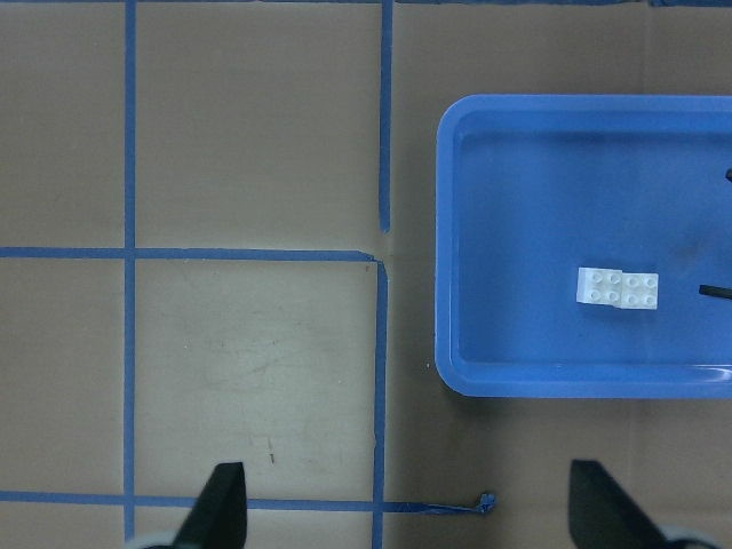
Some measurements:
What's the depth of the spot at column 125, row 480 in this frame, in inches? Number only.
20.5
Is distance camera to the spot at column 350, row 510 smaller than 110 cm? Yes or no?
yes
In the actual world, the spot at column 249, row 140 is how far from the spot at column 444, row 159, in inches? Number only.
7.3
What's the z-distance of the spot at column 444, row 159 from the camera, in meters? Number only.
0.467
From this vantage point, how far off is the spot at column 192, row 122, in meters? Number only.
0.505
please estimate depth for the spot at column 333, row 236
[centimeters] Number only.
50.6
